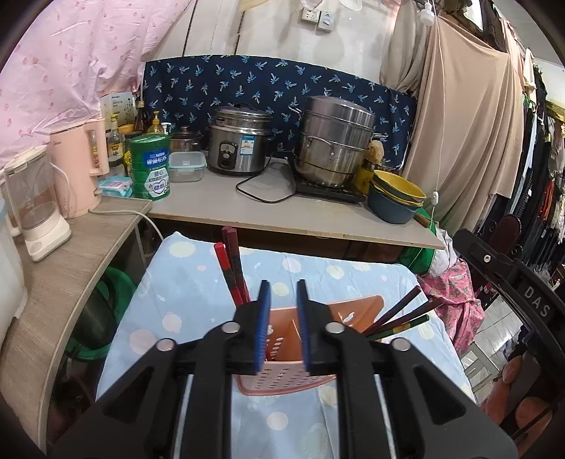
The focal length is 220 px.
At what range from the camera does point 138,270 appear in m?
0.60

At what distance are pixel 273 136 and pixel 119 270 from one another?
916 millimetres

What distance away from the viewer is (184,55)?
2.561 feet

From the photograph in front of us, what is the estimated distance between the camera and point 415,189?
2.532 ft

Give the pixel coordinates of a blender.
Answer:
(31, 198)

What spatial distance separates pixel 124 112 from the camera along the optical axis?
2.318 feet

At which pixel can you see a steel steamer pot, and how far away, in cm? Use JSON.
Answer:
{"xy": [335, 141], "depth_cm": 68.3}

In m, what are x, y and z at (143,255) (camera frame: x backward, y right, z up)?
(-0.593, -0.452, -0.085)

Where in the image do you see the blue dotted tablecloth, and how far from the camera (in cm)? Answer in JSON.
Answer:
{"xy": [190, 292], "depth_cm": 36.5}

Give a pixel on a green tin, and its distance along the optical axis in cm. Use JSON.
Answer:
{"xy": [149, 166], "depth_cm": 50.6}

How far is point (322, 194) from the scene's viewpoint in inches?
30.82

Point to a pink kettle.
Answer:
(79, 169)

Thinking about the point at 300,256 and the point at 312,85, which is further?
the point at 312,85

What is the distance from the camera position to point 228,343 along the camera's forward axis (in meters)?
0.07

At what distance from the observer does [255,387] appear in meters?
0.22

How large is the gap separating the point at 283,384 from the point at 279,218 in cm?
46.0

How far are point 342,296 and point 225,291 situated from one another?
0.25 meters

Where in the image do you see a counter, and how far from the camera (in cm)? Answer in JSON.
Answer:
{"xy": [282, 208], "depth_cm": 67.5}

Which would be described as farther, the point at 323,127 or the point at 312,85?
the point at 312,85

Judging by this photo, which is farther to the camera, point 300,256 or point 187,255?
point 300,256

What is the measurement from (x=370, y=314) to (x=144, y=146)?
0.64 m

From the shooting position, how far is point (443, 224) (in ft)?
3.73

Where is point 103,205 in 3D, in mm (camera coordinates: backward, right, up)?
(-452, -505, 66)
